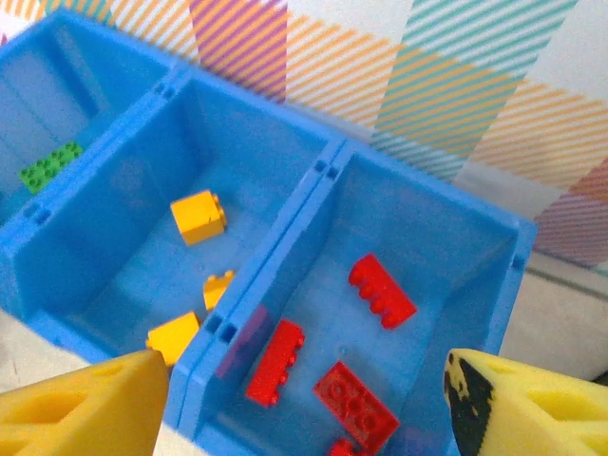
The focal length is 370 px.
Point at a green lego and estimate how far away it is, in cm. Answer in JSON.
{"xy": [39, 175], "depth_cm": 36.8}
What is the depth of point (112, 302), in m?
0.34
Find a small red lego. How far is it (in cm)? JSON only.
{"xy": [378, 289], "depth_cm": 32.3}
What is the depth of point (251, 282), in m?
0.24
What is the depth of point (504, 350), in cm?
33.5
